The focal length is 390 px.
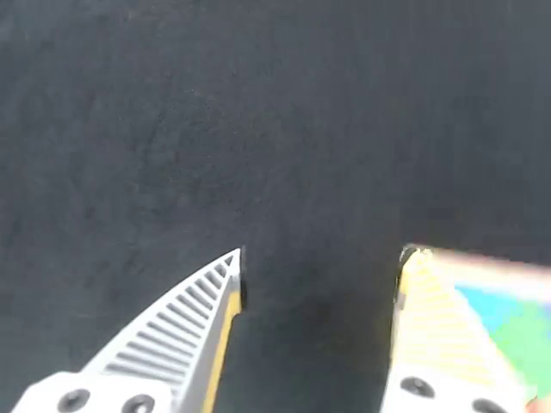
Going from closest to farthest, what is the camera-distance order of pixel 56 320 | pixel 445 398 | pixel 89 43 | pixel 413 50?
1. pixel 445 398
2. pixel 56 320
3. pixel 89 43
4. pixel 413 50

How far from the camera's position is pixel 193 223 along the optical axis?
0.182 meters

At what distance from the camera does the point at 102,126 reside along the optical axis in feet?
0.617

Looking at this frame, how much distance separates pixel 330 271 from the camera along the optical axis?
7.24 inches

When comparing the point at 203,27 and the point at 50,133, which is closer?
the point at 50,133

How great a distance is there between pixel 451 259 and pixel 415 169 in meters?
0.049

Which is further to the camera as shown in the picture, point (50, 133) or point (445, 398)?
point (50, 133)

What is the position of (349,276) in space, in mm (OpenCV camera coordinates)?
(39, 35, 184)

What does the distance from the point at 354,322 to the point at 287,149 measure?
8.9 cm

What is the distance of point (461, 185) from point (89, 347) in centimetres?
19.3

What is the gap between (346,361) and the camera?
174mm

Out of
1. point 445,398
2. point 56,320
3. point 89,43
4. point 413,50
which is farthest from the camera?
point 413,50

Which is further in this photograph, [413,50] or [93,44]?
[413,50]

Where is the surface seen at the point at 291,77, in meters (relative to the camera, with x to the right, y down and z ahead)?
(0.014, -0.067, 0.210)

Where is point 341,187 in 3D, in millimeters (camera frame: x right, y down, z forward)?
(38, -7, 197)

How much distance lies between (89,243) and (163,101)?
0.253ft

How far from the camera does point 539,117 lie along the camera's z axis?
22.6 cm

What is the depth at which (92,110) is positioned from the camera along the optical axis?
0.190 m

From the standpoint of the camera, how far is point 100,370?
0.271 ft

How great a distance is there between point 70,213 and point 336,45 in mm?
164

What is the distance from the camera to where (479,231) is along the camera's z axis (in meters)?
0.200

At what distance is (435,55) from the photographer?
0.749 ft

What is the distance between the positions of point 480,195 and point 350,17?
0.123m
